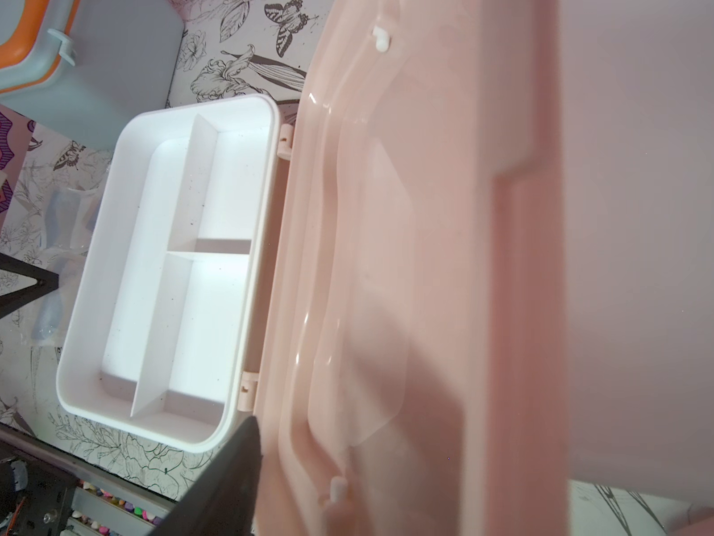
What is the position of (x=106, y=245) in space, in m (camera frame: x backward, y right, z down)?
(-0.236, -0.203, -0.017)

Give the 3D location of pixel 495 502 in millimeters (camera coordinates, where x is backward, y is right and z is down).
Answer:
(-65, 29, 46)

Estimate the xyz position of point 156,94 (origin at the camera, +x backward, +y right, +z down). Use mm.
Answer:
(-418, -289, -232)

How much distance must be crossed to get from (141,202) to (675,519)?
17.57 inches

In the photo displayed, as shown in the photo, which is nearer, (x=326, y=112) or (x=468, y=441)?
(x=468, y=441)

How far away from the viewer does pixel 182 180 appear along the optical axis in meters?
0.222

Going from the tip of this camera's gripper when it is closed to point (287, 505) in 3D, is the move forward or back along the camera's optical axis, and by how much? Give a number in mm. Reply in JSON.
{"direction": "forward", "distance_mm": 30}

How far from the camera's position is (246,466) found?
0.081 meters

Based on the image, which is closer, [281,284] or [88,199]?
[281,284]

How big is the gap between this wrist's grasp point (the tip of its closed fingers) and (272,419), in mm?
81

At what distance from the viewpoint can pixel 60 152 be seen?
19.50 inches

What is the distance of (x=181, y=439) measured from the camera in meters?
0.174

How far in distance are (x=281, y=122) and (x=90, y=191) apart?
44.0 cm

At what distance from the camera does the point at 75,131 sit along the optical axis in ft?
1.324

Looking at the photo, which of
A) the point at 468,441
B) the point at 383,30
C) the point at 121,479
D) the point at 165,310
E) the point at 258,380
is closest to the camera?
the point at 468,441

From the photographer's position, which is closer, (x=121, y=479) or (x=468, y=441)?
(x=468, y=441)

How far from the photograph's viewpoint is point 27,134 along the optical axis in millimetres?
576

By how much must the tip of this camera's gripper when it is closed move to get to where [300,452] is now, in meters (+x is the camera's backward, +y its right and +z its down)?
(-0.047, -0.024, 0.032)

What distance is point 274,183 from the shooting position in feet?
0.621

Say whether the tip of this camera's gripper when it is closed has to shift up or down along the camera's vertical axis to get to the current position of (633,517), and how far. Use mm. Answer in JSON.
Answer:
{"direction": "down", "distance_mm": 107}

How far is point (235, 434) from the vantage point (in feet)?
0.274

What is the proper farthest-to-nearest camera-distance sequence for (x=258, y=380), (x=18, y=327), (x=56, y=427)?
1. (x=18, y=327)
2. (x=56, y=427)
3. (x=258, y=380)

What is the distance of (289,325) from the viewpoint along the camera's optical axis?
0.546 ft

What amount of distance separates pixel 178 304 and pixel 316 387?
0.424ft

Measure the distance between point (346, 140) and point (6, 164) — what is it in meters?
0.783

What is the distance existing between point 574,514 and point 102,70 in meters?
0.609

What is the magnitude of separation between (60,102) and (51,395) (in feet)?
1.155
